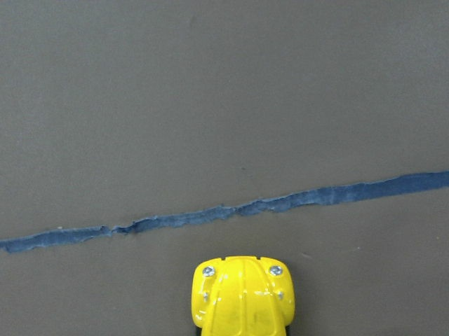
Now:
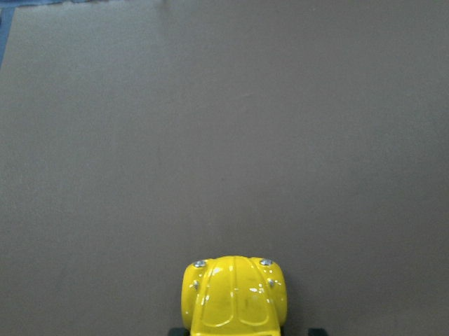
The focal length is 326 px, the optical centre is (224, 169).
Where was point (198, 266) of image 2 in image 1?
moved
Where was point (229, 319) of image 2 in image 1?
moved
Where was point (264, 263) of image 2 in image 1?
moved
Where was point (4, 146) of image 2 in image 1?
out of view
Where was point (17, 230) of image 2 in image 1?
out of view
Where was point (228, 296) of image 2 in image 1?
moved
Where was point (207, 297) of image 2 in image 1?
moved
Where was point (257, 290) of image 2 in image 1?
moved
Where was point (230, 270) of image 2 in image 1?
moved
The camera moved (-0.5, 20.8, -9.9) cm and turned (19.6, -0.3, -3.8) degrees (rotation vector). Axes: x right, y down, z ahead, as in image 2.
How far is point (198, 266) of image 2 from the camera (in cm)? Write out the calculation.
In image 1: it moved, so can't triangulate
Depth ≈ 15.3 cm
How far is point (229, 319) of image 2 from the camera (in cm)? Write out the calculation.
In image 1: it moved, so can't triangulate
Depth ≈ 13.4 cm
